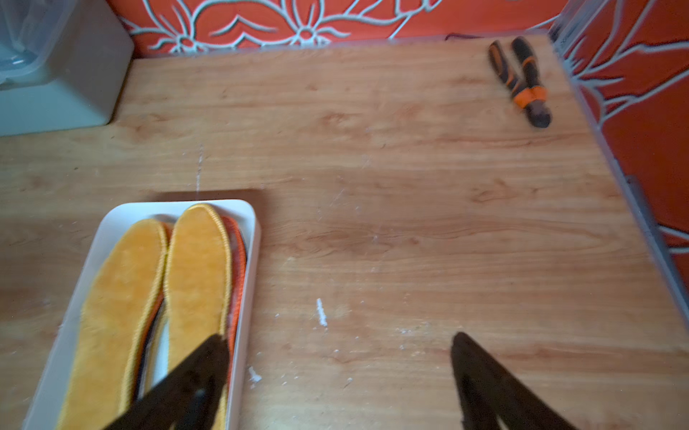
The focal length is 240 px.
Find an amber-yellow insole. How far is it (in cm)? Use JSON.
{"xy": [125, 288], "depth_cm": 26.1}
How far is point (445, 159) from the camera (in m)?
0.34
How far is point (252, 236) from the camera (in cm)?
27.4
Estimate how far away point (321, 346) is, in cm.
26.1
